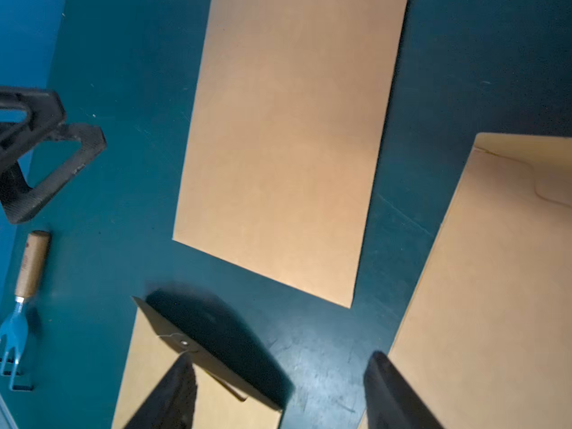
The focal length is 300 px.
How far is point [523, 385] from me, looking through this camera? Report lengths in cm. 15.8 centimetres
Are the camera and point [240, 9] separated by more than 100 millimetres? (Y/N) Y
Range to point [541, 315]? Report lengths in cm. 15.5 centimetres
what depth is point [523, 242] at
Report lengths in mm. 159 millimetres
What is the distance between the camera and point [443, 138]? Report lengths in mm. 179 millimetres
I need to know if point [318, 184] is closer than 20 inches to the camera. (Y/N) Y
